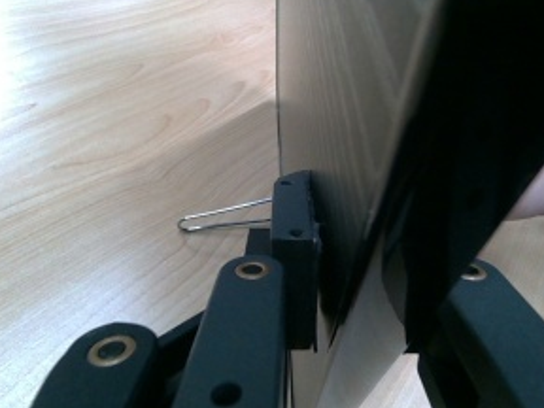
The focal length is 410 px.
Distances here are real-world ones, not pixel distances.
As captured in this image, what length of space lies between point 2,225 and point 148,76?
0.175 meters

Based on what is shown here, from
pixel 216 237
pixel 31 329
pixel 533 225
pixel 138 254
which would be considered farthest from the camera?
pixel 533 225

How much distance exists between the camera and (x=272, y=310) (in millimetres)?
66

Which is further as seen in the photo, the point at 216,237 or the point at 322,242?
the point at 216,237

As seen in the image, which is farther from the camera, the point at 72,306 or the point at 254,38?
the point at 254,38

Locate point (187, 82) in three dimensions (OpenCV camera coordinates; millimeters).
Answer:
(-75, -109, 371)

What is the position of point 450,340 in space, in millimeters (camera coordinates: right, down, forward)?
(29, 23, 66)

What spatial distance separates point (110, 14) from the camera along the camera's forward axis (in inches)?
15.61

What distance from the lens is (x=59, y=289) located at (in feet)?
0.769

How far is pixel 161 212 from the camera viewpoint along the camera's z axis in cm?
28.4

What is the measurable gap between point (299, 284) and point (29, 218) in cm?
22.8

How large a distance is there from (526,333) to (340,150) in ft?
0.134

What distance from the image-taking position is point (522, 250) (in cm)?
37.5

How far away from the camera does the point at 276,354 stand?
2.25 inches

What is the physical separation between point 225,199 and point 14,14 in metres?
0.249

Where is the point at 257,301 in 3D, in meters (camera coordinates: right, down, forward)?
(-0.002, 0.016, 0.068)

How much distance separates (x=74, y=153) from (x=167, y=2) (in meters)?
0.233

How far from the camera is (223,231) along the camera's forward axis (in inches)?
11.38

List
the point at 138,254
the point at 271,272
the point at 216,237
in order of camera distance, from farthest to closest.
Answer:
the point at 216,237
the point at 138,254
the point at 271,272

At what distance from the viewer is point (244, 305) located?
2.65 inches

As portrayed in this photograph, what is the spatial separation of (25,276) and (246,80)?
25.6cm

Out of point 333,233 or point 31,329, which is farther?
point 31,329

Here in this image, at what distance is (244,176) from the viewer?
324mm
